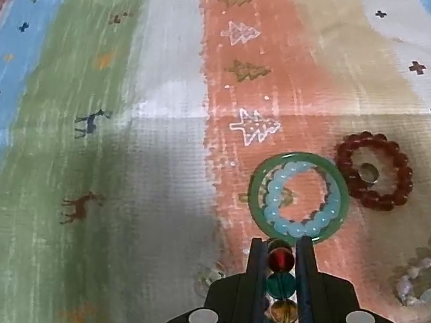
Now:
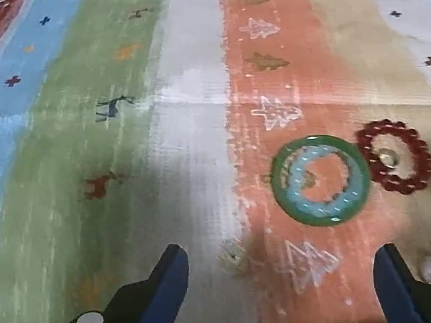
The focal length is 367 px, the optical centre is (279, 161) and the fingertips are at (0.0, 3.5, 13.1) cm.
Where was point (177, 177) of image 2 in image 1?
[156, 197]
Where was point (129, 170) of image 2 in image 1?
[108, 190]
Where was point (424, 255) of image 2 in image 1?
[401, 274]
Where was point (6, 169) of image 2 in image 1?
out of view
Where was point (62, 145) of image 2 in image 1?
[42, 163]
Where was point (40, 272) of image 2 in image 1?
[27, 296]
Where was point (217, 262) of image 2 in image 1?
[196, 286]
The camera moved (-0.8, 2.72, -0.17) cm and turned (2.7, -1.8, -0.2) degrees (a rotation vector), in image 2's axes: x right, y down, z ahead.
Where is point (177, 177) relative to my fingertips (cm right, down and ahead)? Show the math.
In image 1: (156, 197)
Lens distortion: small
Without the rotation = (156, 197) rotated by (-2.7, 1.8, 0.2) degrees = (168, 214)
Disparity in y = 214 − 177 = 37 px
Pixels from centre = 214 − 161 = 53 px
Depth = (focal length × move down − pixels from centre × move ahead) / disparity = (367 × 2.72 − 53 × (-0.17)) / 37 = (998.24 − (-9.01)) / 37 = 1007.25 / 37 = 27.2 cm
Right of the camera ≈ -7.8 cm
Down from the camera ≈ 1.2 cm
Offset = (right, down, depth) − fingertips = (-7.8, 1.2, 27.2) − (0.0, 3.5, 13.1) = (-7.8, -2.3, 14.1) cm
Is that point where the fingertips would close? no
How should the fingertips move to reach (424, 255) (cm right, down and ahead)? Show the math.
In image 1: (401, 274)
Lens distortion: large, but it mostly cancels out here
Without the rotation = (401, 274) rotated by (-2.7, 1.8, 0.2) degrees = (416, 295)
Disparity in y = 295 − 255 = 40 px
Pixels from centre = 295 − 161 = 134 px
Depth = (focal length × move down − pixels from centre × move ahead) / disparity = (367 × 2.72 − 134 × (-0.17)) / 40 = (998.24 − (-22.78)) / 40 = 1021.02 / 40 = 25.5 cm
Right of the camera ≈ 10.9 cm
Down from the camera ≈ 7.1 cm
Offset = (right, down, depth) − fingertips = (10.9, 7.1, 25.5) − (0.0, 3.5, 13.1) = (10.9, 3.6, 12.4) cm
Is that point where the fingertips would close? no
